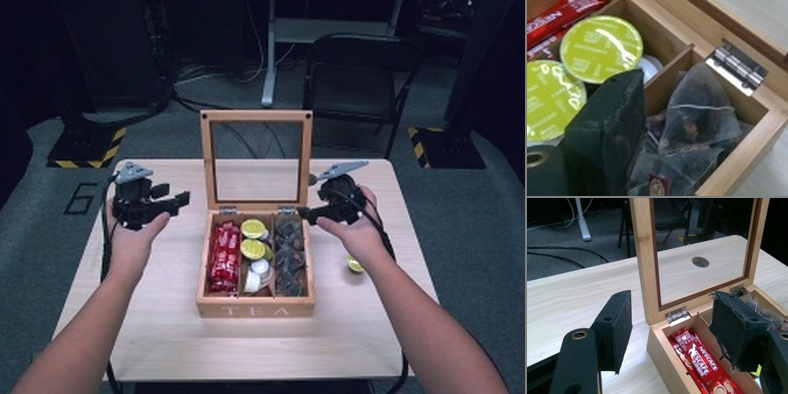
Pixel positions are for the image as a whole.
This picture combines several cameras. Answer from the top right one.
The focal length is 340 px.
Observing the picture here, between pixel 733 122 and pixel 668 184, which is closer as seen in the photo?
pixel 668 184

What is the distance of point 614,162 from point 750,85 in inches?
5.98

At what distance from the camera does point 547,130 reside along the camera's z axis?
21.8cm

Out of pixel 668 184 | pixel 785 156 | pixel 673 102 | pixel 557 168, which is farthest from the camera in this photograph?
pixel 785 156

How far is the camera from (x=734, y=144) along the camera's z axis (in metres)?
0.213

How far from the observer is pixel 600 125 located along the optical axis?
2.77 inches

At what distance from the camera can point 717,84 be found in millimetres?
208

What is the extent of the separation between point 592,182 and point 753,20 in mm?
164

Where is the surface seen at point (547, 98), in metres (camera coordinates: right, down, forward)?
(-0.067, -0.001, 0.224)

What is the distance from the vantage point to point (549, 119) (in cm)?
22.0

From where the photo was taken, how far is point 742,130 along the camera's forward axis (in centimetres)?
21.4

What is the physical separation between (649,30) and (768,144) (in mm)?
120

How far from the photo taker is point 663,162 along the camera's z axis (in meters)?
0.197

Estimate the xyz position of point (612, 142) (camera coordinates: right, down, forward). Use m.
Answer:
(-0.009, 0.009, 0.074)

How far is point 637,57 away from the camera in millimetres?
230

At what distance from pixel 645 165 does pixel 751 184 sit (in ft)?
0.319

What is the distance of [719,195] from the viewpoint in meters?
0.182

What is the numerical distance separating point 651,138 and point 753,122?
6.8 cm

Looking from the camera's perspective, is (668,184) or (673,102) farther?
(673,102)

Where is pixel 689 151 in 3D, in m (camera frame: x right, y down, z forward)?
(0.020, 0.032, 0.205)

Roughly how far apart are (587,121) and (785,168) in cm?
22.2

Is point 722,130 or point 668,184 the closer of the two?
point 668,184

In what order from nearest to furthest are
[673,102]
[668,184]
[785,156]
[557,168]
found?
[557,168] < [668,184] < [673,102] < [785,156]
